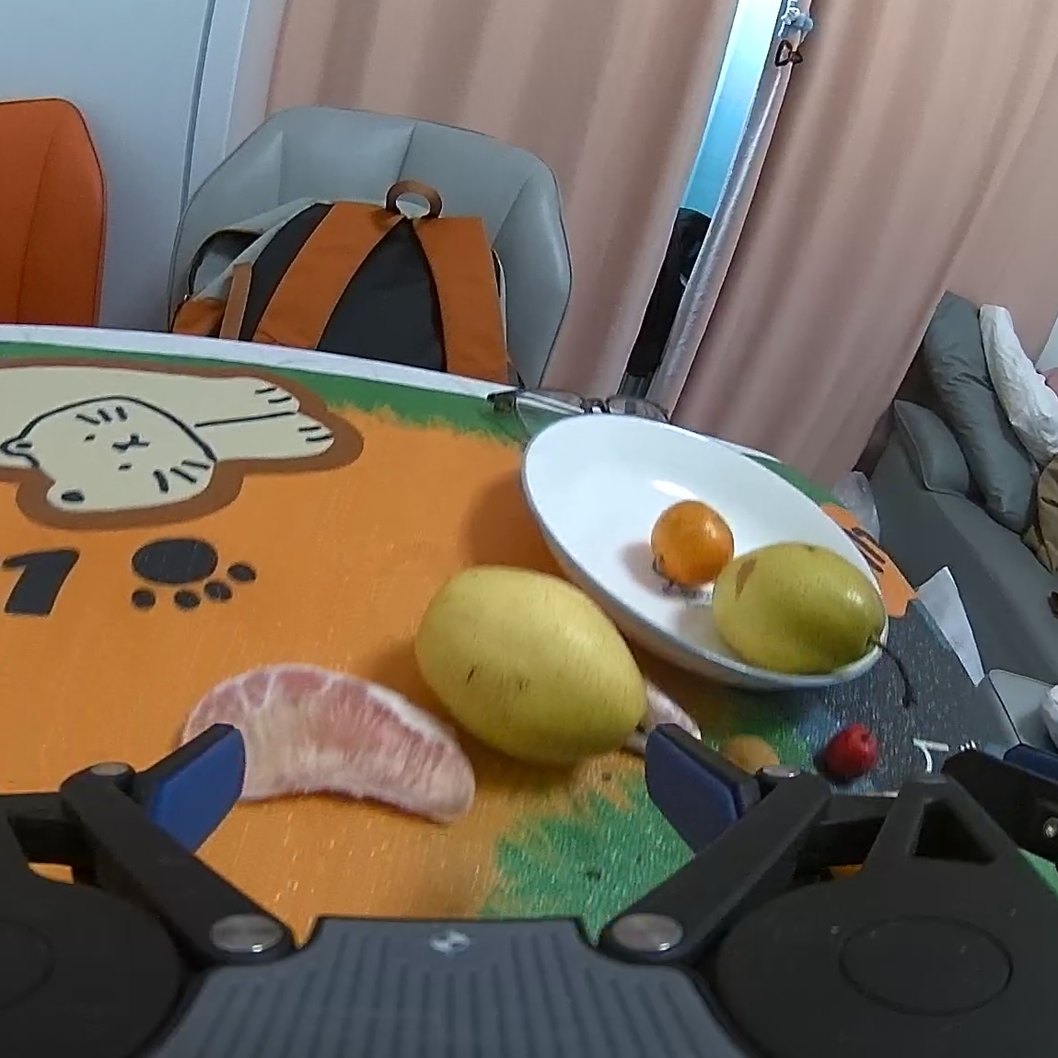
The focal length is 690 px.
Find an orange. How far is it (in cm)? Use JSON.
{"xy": [691, 541], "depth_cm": 30.8}
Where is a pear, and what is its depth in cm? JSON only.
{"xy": [797, 608], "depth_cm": 25.2}
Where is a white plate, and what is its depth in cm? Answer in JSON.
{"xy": [602, 472], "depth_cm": 37.1}
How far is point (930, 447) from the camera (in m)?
1.573
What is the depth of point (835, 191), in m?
1.276
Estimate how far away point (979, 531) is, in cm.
142.5
